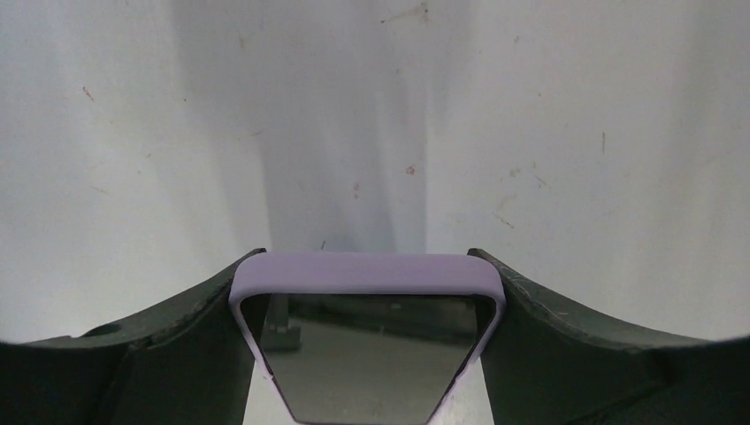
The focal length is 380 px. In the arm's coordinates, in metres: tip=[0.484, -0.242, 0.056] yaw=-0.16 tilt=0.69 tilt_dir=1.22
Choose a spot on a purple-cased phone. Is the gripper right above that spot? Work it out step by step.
Purple-cased phone: pixel (350, 274)
Spot straight below the gripper: (371, 258)
Offset right in the picture ≈ -0.012 m
Offset up in the picture ≈ 0.013 m, ignoring height (the point only appears below the landing spot because of the viewpoint)
Picture right, in the arm's axes = (cos(yaw), sin(yaw)) = (cos(-0.16), sin(-0.16)) = (0.987, -0.159)
Picture up, in the arm's axes = (-sin(yaw), cos(yaw)) = (0.159, 0.987)
Move = offset right × picture right + offset up × picture up = -0.012 × (0.987, -0.159) + 0.013 × (0.159, 0.987) = (-0.010, 0.015) m
Goal = tip + move = (0.484, -0.242) + (-0.010, 0.015) = (0.474, -0.227) m
Distance to move = √((-0.010)² + 0.015²) = 0.018 m
Lined up (within 0.02 m)? 0.018 < 0.02, so yes
